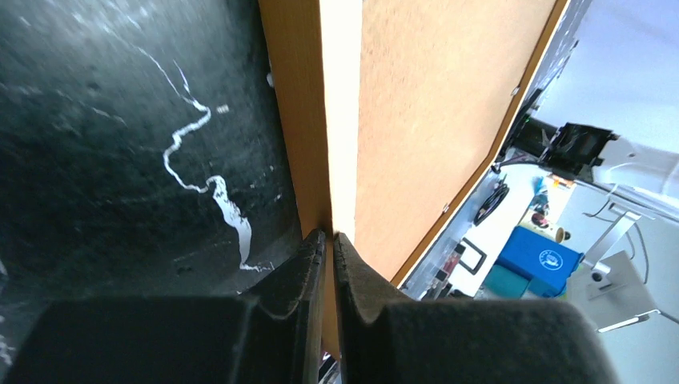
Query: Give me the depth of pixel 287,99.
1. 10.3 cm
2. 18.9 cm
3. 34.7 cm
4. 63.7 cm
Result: 1
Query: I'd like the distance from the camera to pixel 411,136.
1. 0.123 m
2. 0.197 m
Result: 2
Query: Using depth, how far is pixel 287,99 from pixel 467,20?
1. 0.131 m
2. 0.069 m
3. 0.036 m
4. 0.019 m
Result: 1
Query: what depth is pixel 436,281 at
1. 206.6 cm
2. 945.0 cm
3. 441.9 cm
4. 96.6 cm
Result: 4
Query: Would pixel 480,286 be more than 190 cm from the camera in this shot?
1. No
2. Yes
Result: 2
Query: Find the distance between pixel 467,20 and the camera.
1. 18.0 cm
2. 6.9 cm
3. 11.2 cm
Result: 1
